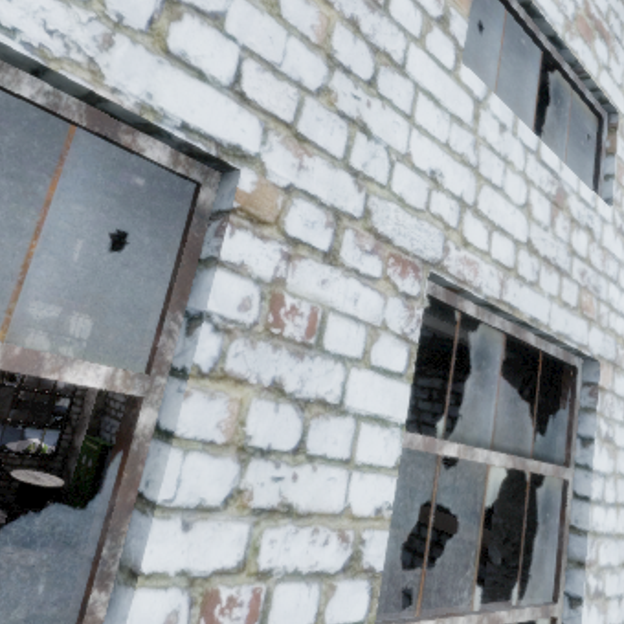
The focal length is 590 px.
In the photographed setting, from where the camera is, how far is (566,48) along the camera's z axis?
5.24 meters

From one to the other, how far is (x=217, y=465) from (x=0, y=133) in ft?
6.25

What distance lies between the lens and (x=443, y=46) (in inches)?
148

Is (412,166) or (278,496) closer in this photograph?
(278,496)

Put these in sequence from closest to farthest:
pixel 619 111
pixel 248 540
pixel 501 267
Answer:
pixel 248 540 < pixel 501 267 < pixel 619 111

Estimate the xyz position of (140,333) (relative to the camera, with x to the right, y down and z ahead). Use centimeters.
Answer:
(-621, 65, 2078)

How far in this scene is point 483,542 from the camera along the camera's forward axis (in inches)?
406

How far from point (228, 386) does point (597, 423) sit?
14.2 ft

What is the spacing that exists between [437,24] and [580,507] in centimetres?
430

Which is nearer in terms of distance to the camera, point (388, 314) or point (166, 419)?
point (166, 419)

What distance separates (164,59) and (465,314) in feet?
9.80

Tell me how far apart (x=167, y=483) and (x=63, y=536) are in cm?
1700

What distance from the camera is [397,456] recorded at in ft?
11.8

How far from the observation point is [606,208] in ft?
19.5

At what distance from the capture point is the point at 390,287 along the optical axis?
347 cm

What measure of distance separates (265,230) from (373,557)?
190 cm

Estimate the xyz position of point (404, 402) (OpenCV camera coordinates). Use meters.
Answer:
(0.51, 0.49, 3.63)

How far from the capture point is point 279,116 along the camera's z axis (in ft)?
8.99

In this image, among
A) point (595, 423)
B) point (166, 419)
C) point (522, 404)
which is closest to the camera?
point (166, 419)

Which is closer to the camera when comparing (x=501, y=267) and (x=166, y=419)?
(x=166, y=419)

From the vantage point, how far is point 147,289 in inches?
834

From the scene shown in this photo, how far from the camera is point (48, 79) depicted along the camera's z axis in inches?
78.6

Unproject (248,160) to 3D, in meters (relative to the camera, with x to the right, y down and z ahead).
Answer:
(-0.30, -0.71, 2.62)
